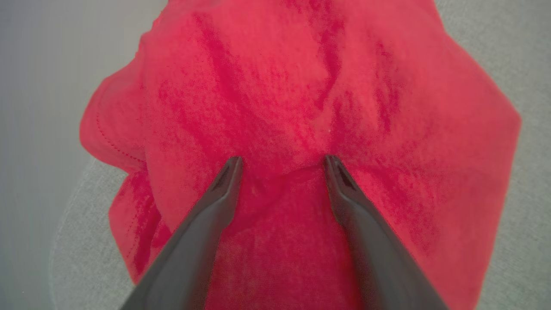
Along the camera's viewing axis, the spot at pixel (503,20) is 15.2 centimetres out.
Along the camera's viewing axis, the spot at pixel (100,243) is 14.1 centimetres out.
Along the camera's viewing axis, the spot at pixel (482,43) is 14.7 centimetres out.
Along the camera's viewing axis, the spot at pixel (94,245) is 14.2 centimetres out.
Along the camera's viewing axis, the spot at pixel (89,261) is 14.1 centimetres out.
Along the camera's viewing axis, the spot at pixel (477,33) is 14.9 centimetres out.
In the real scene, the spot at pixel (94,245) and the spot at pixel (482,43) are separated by 31.6 centimetres, point to point.
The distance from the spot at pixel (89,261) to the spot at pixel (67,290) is 3.3 centimetres.
